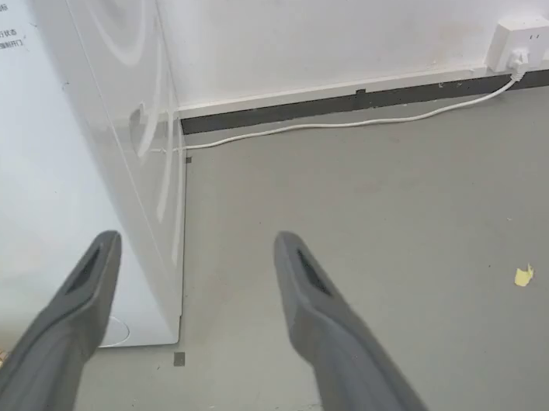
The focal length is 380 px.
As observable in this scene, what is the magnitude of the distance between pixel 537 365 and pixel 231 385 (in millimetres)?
381

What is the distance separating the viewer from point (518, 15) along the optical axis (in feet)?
2.730

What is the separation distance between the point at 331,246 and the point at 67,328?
0.609 metres

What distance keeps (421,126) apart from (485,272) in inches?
13.85

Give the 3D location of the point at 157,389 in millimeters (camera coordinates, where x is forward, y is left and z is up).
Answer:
(492, 158, -254)

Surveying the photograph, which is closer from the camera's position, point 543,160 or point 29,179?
point 29,179

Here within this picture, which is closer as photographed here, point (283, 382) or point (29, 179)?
point (29, 179)

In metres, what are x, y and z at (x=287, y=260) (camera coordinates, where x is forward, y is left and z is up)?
(0.101, -0.003, -0.014)

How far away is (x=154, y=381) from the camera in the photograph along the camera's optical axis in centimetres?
49.9

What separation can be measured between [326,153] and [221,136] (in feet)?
0.770

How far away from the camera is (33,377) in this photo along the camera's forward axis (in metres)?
0.058

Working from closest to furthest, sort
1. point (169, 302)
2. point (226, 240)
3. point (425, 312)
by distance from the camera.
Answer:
point (169, 302), point (425, 312), point (226, 240)

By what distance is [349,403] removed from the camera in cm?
7.0

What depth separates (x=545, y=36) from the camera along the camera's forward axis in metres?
0.841

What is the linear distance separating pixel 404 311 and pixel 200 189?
418 mm

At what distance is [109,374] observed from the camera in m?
0.503

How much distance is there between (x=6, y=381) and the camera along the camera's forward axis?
0.183 ft

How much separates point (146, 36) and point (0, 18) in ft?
1.214

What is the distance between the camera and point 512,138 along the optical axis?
0.831m

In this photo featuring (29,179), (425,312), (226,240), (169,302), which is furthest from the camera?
(226,240)

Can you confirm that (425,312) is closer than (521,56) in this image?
Yes

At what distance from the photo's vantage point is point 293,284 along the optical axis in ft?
0.306

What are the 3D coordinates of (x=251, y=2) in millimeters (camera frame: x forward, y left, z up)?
(715, 43, 371)
